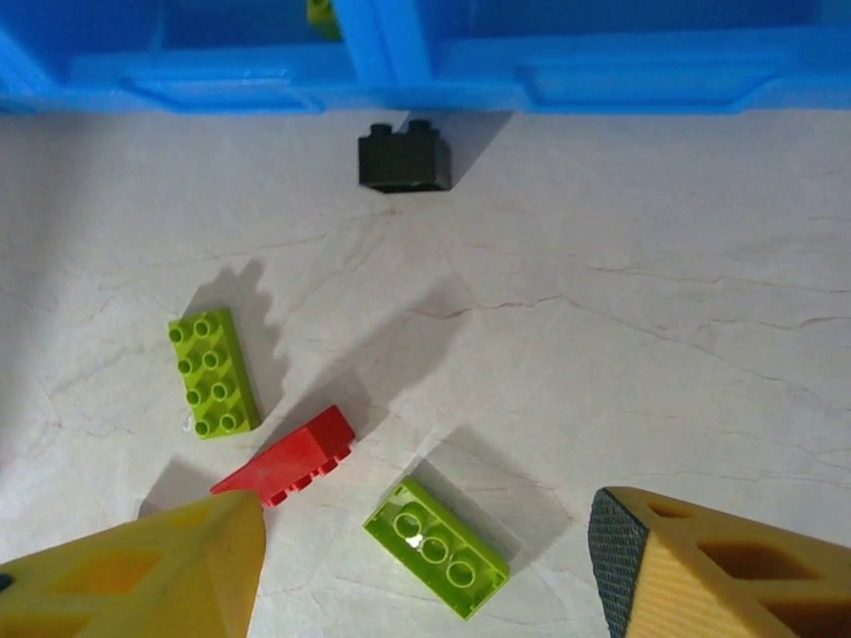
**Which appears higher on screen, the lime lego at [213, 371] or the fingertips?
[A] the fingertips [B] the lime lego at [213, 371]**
[B] the lime lego at [213, 371]

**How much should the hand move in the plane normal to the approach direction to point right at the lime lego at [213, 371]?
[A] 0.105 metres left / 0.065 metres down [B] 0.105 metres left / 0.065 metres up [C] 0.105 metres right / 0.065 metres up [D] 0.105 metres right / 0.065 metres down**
[A] 0.105 metres left / 0.065 metres down

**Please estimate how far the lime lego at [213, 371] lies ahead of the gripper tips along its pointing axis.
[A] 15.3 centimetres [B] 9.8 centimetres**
[A] 15.3 centimetres

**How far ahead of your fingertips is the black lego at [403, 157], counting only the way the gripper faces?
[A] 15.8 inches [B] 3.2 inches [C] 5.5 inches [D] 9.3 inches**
[C] 5.5 inches

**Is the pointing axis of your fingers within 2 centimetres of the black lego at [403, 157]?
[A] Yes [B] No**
[B] No

